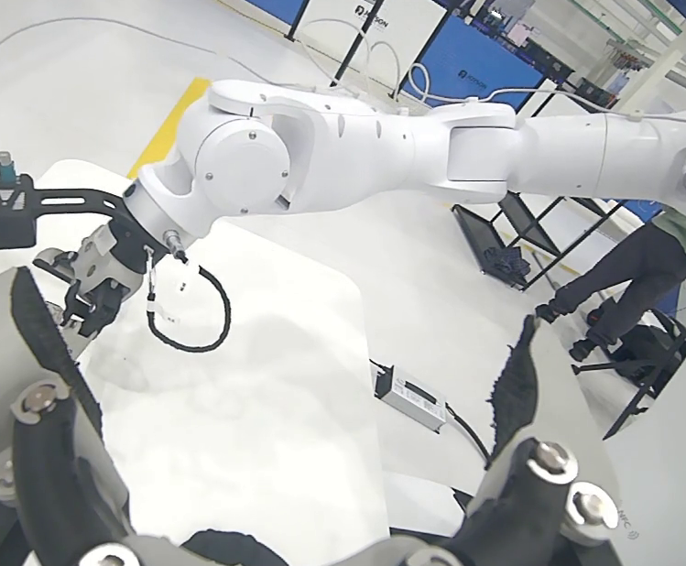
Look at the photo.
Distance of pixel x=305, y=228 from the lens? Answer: 2.24 m, roughly.
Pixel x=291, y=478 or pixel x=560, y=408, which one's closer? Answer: It looks like pixel x=560, y=408 is nearer.
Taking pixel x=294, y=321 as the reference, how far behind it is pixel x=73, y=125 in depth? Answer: Approximately 1.06 m.
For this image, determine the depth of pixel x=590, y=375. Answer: Estimated at 2.82 m.
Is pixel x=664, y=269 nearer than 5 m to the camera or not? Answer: yes
